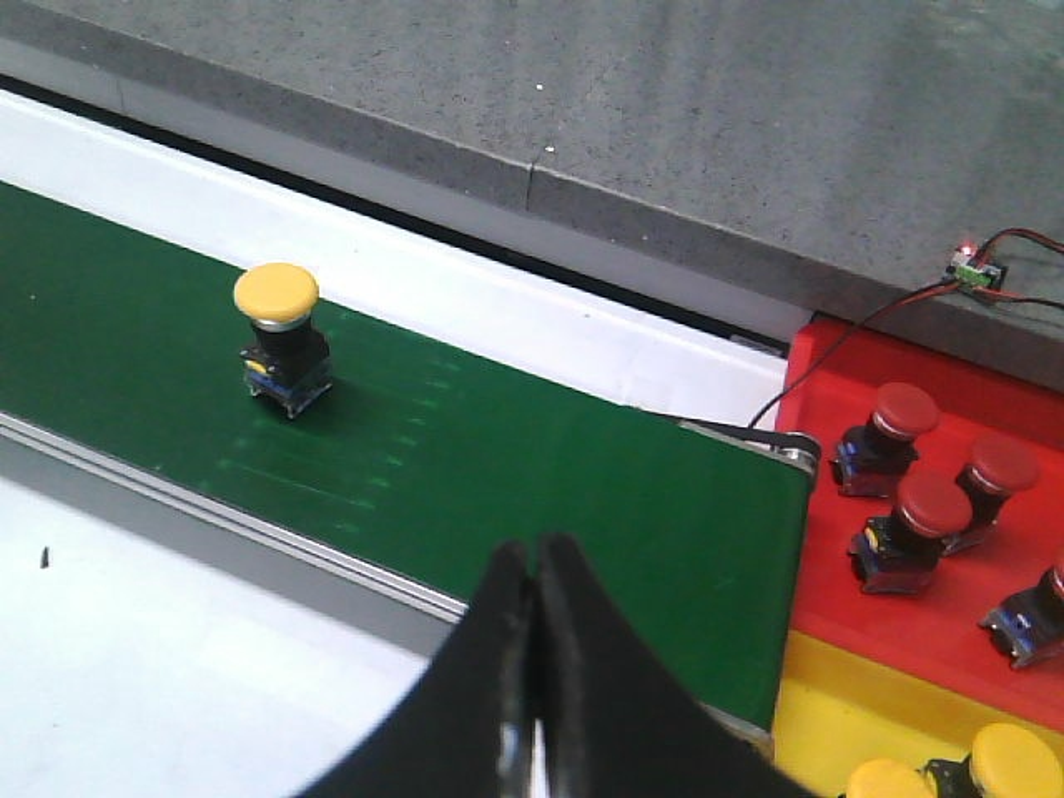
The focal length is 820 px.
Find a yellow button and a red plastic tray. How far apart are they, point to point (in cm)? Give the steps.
Yellow button: pixel (275, 291), depth ~ 38.1 cm
Red plastic tray: pixel (925, 635), depth ~ 46.4 cm
Difference across the image ~ 38.8 cm
Depth difference = 46.4 - 38.1 = 8.3 cm
Total distance = sqrt(difference across the image**2 + depth difference**2) = sqrt(38.8**2 + 8.3**2) = 39.7 cm
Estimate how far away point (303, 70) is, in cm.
61.3
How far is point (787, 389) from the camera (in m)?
0.541
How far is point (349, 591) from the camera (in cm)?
44.5
